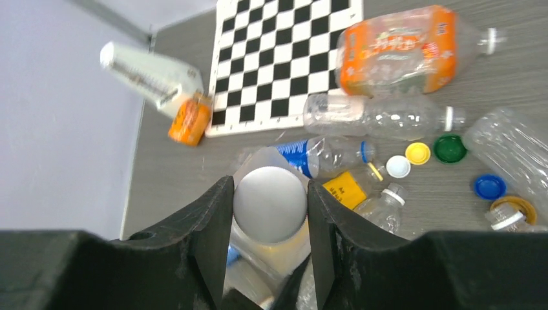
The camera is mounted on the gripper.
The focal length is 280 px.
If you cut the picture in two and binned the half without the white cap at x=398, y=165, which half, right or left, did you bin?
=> Left.
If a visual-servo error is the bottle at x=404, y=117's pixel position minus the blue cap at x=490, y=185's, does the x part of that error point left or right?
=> Left.
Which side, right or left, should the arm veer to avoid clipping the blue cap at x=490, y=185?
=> Left.
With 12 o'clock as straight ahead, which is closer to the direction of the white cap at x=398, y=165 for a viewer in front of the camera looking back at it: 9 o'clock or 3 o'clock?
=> 9 o'clock.
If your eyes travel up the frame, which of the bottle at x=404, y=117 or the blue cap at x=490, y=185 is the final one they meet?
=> The bottle.
